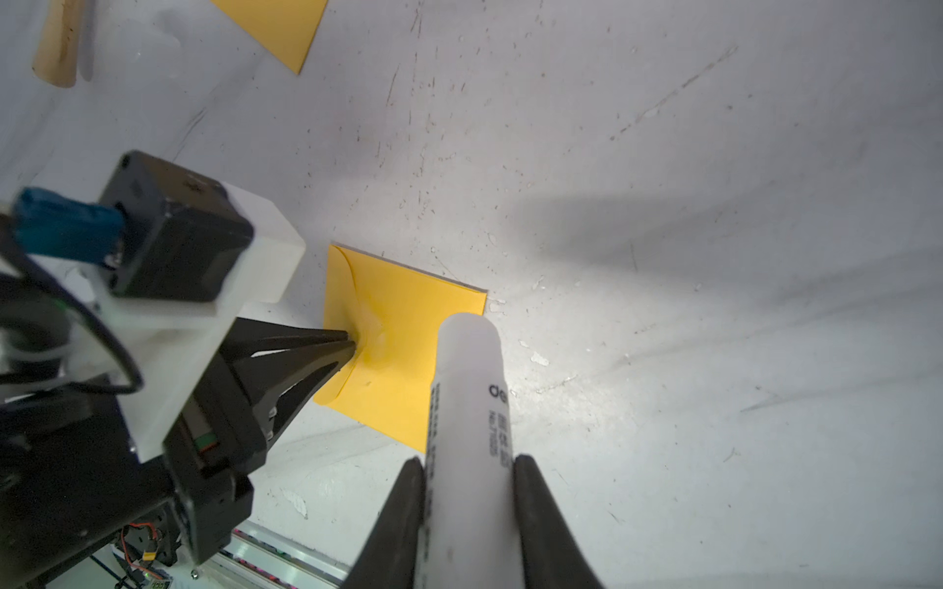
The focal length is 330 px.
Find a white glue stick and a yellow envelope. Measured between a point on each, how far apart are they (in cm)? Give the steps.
White glue stick: pixel (469, 536), depth ≈ 6.8 cm
Yellow envelope: pixel (388, 303), depth ≈ 21.1 cm
Offset across the image ≈ 6.3 cm
Depth offset = 21.1 − 6.8 = 14.3 cm
Distance = √(offset across the image² + depth offset²) = √(6.3² + 14.3²) = 15.6 cm
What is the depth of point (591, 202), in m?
0.162
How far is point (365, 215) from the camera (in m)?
0.206
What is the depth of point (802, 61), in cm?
12.9
